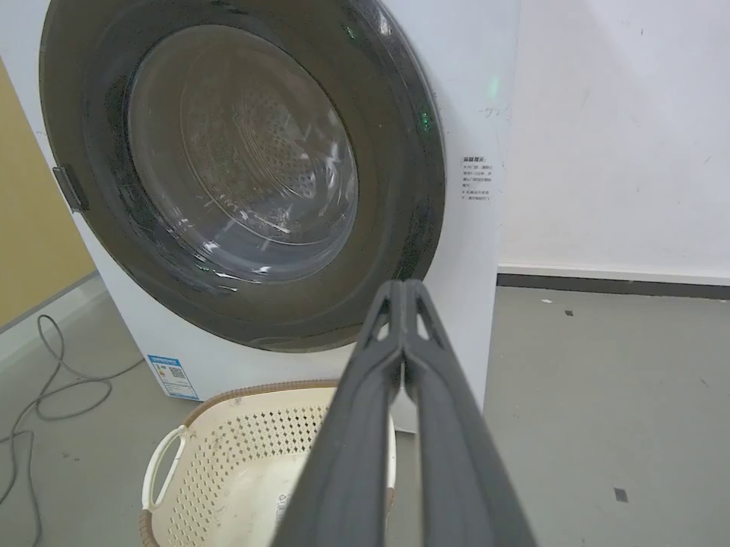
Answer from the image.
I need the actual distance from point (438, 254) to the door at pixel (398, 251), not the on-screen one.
5.8 centimetres
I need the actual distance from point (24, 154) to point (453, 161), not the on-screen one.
112.5 centimetres
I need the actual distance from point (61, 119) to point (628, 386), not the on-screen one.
99.6 centimetres
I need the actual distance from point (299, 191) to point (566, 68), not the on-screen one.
62.6 centimetres
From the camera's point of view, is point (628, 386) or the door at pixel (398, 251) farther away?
point (628, 386)
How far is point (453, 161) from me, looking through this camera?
37.6 centimetres
